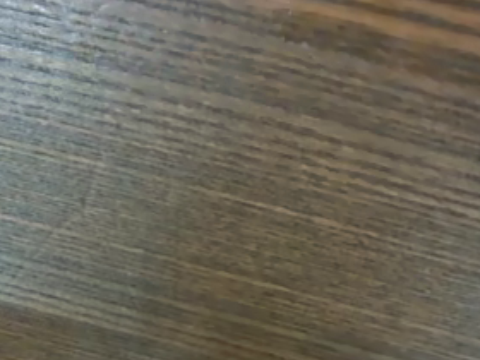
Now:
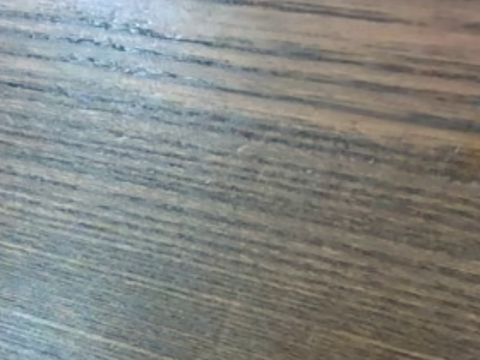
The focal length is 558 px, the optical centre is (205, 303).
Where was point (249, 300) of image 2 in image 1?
[113, 160]
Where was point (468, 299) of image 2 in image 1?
[301, 151]
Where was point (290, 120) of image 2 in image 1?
out of view
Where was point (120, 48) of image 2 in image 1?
out of view
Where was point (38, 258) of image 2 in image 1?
out of view
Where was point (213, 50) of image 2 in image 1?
out of view
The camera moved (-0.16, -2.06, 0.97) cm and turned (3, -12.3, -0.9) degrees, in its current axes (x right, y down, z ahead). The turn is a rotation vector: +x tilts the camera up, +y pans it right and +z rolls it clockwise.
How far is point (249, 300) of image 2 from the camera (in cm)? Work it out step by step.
In image 1: (113, 160)
Lens distortion: small
Corrected for the turn = (113, 160) rotated by (-3, 12.3, 0.9) degrees = (236, 192)
Parallax in y = 192 − 300 = -108 px
Pixels from centre = 192 − 303 = -111 px
Depth = (focal length × move down − pixels from centre × move ahead) / parallax = (558 × (-2.06) − (-111) × 0.97) / (-108) = (-1149.48 − (-107.67)) / (-108) = -1041.81 / (-108) = 9.6 cm
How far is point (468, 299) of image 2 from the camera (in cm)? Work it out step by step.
In image 1: (301, 151)
Lens distortion: small
Corrected for the turn = (301, 151) rotated by (-3, 12.3, 0.9) degrees = (431, 176)
Parallax in y = 176 − 299 = -123 px
Pixels from centre = 176 − 303 = -127 px
Depth = (focal length × move down − pixels from centre × move ahead) / parallax = (558 × (-2.06) − (-127) × 0.97) / (-123) = (-1149.48 − (-123.19)) / (-123) = -1026.29 / (-123) = 8.3 cm
